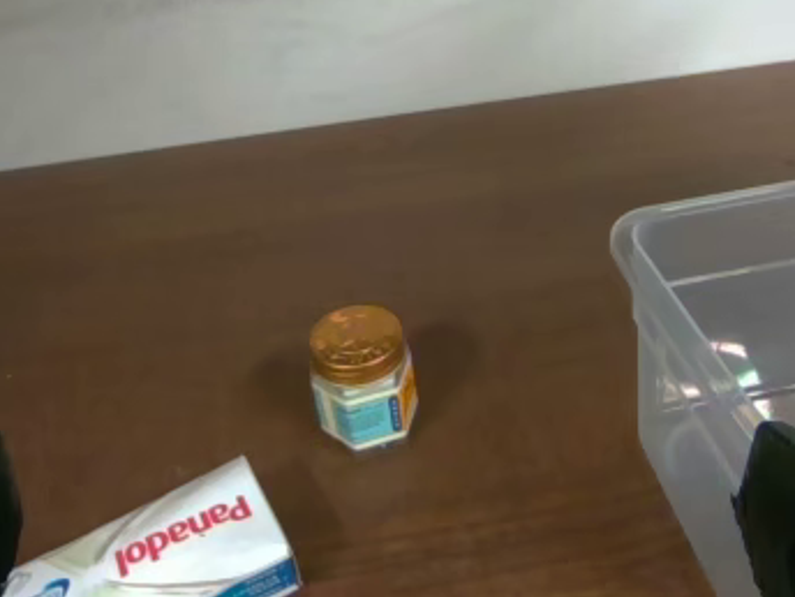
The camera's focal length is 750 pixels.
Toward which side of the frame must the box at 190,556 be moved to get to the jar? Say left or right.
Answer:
right
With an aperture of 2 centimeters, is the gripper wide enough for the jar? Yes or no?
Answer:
no
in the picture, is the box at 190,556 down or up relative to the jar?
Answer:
down
